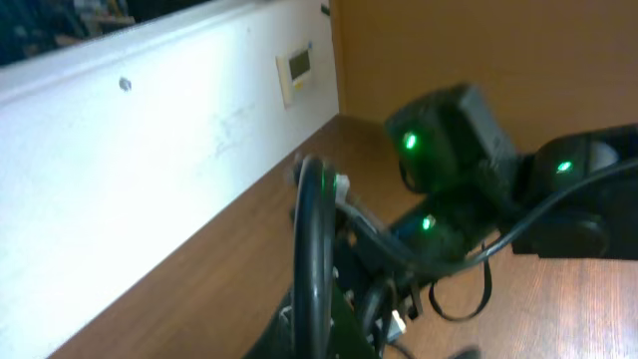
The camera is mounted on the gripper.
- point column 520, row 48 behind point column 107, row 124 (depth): 0.169 m
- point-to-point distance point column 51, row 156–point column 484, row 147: 0.538 m
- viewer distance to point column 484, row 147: 0.217 m
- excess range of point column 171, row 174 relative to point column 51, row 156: 0.163 m
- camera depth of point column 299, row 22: 0.783 m
